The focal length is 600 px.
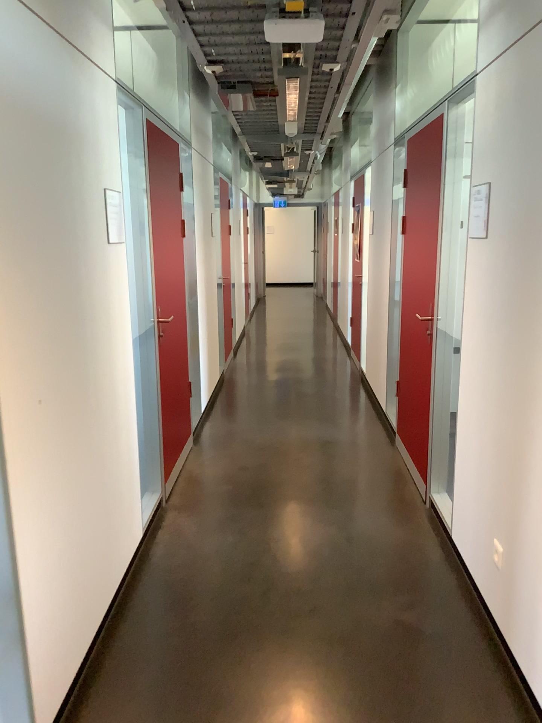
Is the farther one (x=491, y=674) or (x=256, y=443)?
(x=256, y=443)

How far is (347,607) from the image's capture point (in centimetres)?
249

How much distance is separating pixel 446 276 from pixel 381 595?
5.37 feet

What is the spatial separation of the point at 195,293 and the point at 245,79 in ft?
6.13

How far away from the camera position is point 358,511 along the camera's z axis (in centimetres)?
334

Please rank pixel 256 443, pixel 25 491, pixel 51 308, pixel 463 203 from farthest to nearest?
pixel 256 443 > pixel 463 203 > pixel 51 308 > pixel 25 491

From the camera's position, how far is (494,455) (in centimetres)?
227

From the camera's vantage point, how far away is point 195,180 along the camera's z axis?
4762 mm

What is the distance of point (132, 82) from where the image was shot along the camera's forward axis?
4.09 meters

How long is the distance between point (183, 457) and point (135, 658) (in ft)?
6.34

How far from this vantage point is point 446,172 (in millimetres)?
3152

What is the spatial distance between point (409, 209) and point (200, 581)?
101 inches

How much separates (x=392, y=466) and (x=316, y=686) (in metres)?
2.05

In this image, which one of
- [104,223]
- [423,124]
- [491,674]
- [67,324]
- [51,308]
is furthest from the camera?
[423,124]

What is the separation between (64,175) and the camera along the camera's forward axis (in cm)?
193

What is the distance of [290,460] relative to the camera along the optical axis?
13.4 ft

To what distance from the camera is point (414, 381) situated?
388 centimetres

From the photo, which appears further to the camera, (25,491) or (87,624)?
(87,624)

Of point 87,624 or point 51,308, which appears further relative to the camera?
point 87,624

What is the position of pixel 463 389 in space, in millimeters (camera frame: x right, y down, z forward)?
(770, 144, 2404)

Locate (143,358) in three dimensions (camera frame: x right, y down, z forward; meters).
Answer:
(-0.67, 0.03, 3.19)

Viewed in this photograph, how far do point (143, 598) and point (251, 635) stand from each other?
0.52 m

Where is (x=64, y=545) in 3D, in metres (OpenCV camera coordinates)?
(-0.65, 0.60, 1.90)
